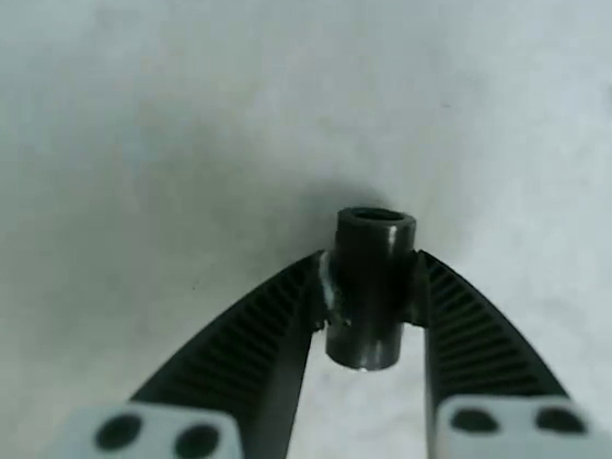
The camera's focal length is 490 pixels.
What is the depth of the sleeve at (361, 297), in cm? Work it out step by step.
Real span ≈ 4.3 cm
Edge pixels: (349, 367), (378, 208)
Span in the image = √((378 - 349)² + (367 - 208)²) = 162 px
Depth = focal length × real span / span in the image = 490 × 4.3 / 162 = 13.0 cm
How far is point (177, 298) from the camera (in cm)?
14.9
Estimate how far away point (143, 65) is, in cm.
13.5
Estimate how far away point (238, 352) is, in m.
0.095
